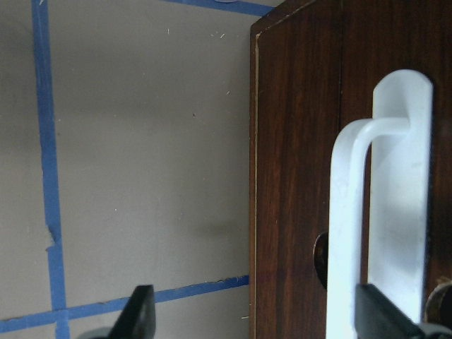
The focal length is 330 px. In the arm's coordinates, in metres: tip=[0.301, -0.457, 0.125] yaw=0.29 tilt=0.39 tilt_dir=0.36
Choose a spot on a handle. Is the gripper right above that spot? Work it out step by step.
Handle: at (402, 95)
Where the gripper would land: (185, 228)
Gap right in the image ~ 0.059 m
Gap up in the image ~ 0.090 m
Image right, in the arm's axes = (cos(yaw), sin(yaw)) = (cos(0.29), sin(0.29)) = (0.958, 0.286)
Image up, in the arm's axes = (-sin(yaw), cos(yaw)) = (-0.286, 0.958)
Move = gap right * image right + gap up * image up = 0.059 * (0.958, 0.286) + 0.090 * (-0.286, 0.958) = (0.031, 0.103) m
Target = tip + move = (0.301, -0.457) + (0.031, 0.103) = (0.332, -0.354) m
Length of the move = sqrt(0.031**2 + 0.103**2) = 0.108 m
Lined up (within 0.02 m)? 0.108 >= 0.02, so no
